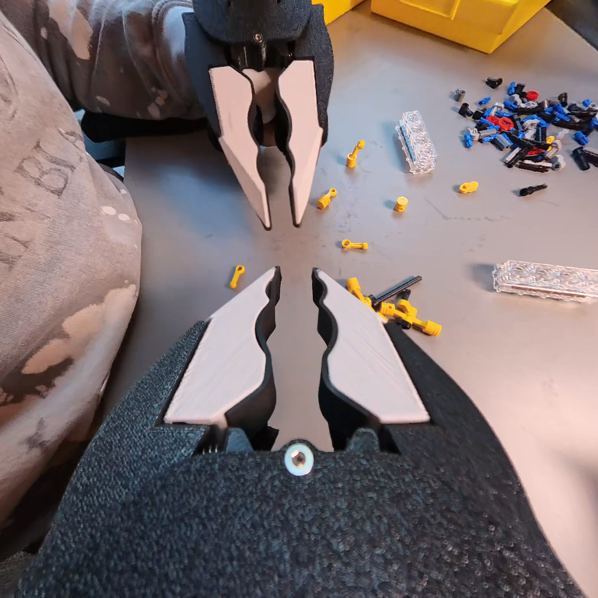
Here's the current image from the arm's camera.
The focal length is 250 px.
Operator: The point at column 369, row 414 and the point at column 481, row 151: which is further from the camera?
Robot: point at column 481, row 151
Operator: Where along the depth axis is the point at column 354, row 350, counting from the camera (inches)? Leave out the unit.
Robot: 3.3
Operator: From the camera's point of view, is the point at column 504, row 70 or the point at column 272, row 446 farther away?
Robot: point at column 504, row 70
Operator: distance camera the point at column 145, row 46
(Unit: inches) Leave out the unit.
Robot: 9.0
